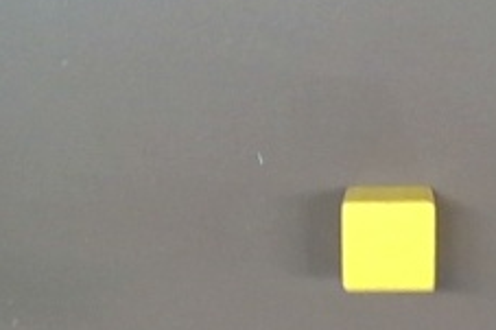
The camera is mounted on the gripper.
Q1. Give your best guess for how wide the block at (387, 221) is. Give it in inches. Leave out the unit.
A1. 2.0

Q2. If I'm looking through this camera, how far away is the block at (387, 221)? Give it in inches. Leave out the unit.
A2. 17.9

